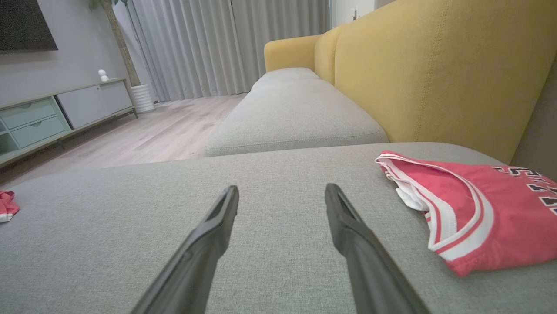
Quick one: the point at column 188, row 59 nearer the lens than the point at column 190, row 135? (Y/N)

N

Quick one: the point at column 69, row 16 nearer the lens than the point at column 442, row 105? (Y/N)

N

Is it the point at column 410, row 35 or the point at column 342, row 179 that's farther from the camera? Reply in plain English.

When the point at column 410, row 35 and the point at column 342, row 179 are compared by camera distance, the farther is the point at column 410, row 35.

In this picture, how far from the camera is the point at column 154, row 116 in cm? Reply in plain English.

Judging by eye, the point at column 154, row 116 is 268 centimetres from the camera.

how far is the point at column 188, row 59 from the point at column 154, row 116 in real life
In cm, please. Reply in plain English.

A straight line from the point at column 154, row 116 to the point at column 188, row 59 would be 126 centimetres long.

